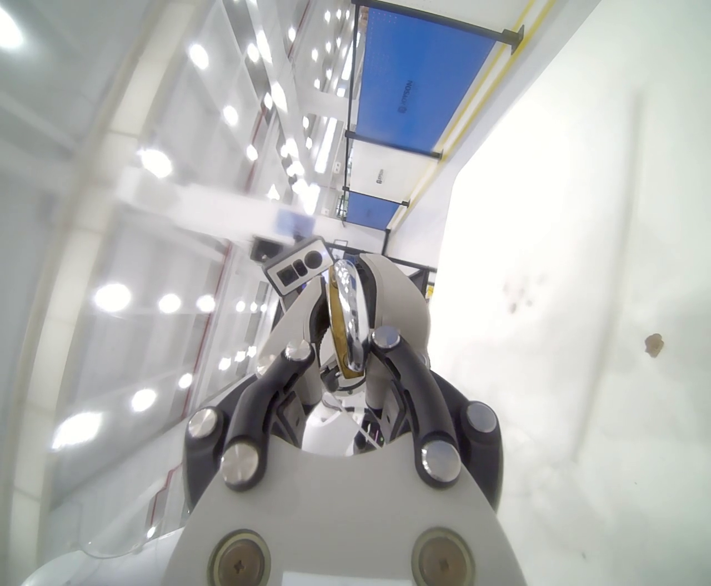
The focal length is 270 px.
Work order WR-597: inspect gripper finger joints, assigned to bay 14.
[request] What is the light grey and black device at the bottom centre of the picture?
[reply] A robot gripper
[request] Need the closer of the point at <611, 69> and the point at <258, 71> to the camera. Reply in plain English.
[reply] Pretty sure it's the point at <611, 69>.
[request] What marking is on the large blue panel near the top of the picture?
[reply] It has a small dark logo with lettering on it.
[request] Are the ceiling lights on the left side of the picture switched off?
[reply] No, they are shining brightly.
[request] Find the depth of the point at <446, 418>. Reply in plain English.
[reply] It's roughly 6.7 cm from the lens.
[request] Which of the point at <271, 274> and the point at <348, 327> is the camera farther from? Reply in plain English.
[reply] That would be the point at <271, 274>.
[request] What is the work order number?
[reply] WR-597
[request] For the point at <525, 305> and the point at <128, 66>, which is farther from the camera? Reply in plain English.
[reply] My answer is the point at <128, 66>.
